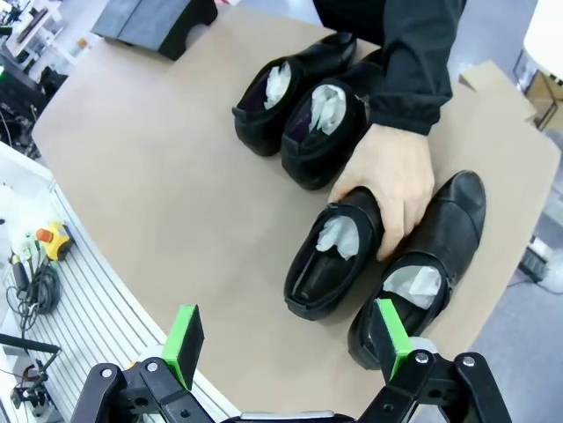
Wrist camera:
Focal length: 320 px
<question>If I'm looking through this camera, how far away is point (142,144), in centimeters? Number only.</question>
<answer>57.4</answer>
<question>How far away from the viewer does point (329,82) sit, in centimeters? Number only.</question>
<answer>37.9</answer>
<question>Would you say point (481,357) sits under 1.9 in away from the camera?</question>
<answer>no</answer>
